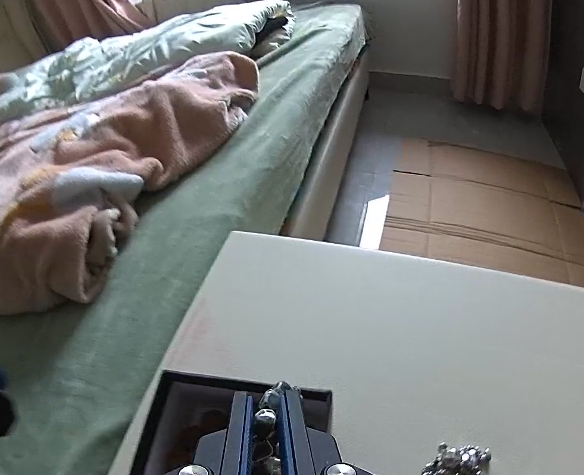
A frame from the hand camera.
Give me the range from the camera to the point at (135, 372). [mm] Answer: around 268mm
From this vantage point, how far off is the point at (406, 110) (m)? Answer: around 1.465m
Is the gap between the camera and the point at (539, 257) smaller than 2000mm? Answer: yes
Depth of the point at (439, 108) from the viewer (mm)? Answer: around 1459mm
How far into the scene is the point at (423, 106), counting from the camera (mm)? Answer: around 1483mm
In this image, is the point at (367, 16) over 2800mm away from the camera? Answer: no
